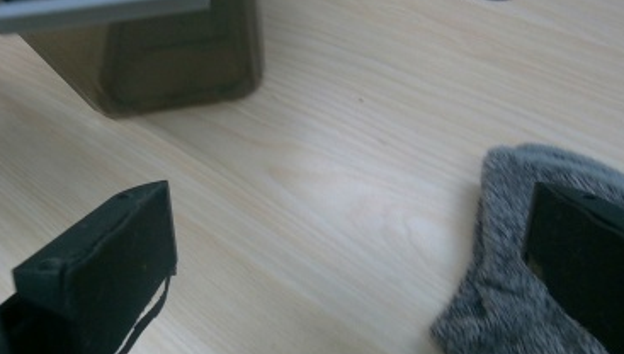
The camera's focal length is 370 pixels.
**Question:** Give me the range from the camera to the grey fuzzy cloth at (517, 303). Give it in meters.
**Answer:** 0.167

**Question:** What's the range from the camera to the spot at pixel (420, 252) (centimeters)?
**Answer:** 20.3

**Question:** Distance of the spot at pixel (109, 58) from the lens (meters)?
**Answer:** 0.211

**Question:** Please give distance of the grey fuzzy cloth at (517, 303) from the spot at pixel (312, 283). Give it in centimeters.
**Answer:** 9.8

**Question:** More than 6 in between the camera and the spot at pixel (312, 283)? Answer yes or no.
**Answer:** Yes

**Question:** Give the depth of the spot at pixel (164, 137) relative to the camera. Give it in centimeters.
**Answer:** 25.1

